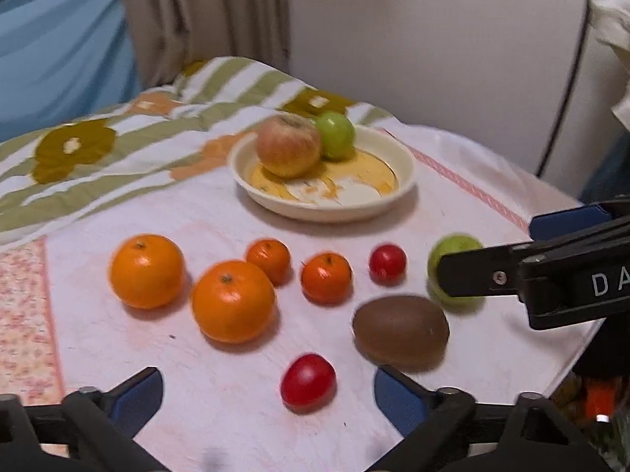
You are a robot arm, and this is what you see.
<question>If objects were handed over in order from the top of the image to the bottom, which of the red apple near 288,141 or the orange near 235,296 would be handed over last?</question>
<answer>the orange</answer>
<question>Would the red tomato near 308,383 fit inside a box that only just holds the red apple?</question>
<answer>yes</answer>
<question>In the OpenGL convention, where the camera looks down the negative z axis, which object has a z value nearer to zero, the red apple or the red tomato near 308,383?</question>
<answer>the red tomato</answer>
<question>If the picture loses rows of pixels from its bottom, does the orange near 235,296 outlast the red apple?</question>
<answer>no</answer>
